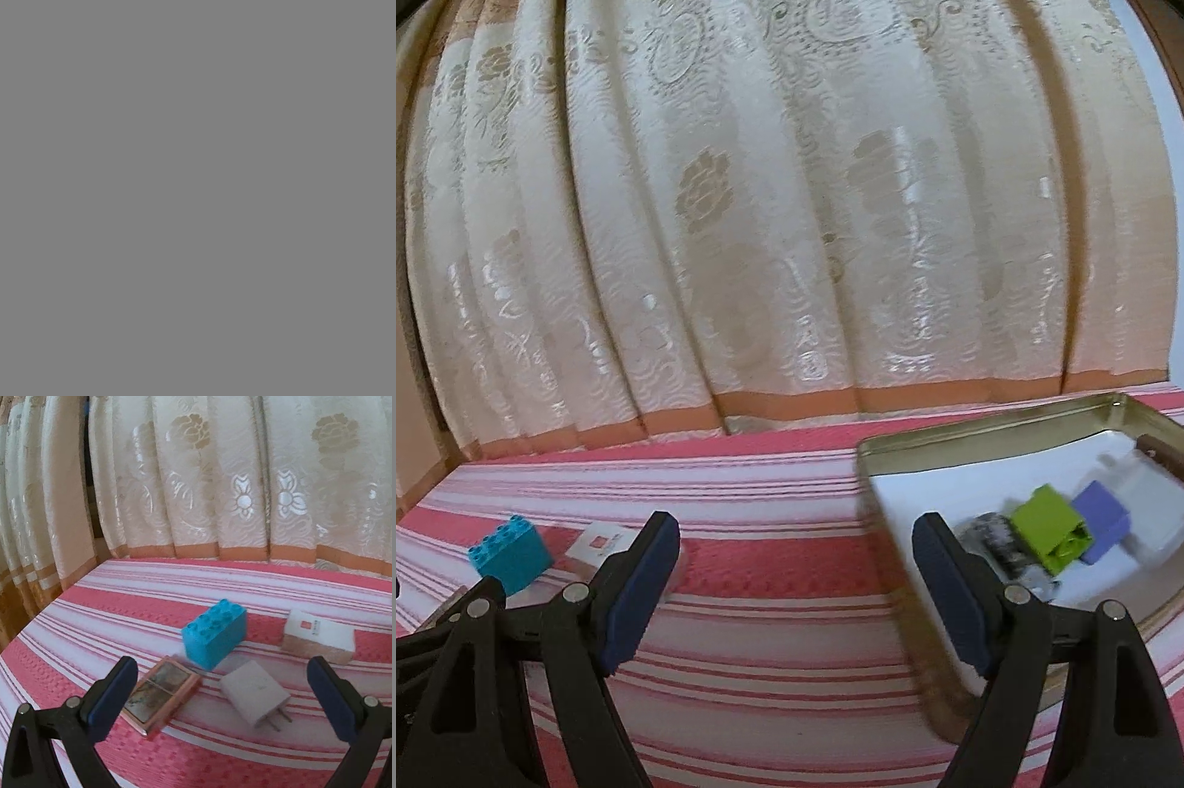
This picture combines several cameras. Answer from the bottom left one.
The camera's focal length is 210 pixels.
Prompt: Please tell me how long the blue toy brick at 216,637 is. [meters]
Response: I'd say 0.074 meters.

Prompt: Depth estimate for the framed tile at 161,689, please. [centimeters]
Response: Its depth is about 15.2 centimeters.

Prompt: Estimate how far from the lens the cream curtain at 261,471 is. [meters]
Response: I'd estimate 0.281 meters.

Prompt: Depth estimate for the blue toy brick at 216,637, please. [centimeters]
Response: 17.7 centimeters, roughly.

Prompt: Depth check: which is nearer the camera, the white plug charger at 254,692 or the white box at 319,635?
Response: The white plug charger is nearer the lens.

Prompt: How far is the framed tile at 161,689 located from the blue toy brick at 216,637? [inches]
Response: Estimated: 2.6 inches.

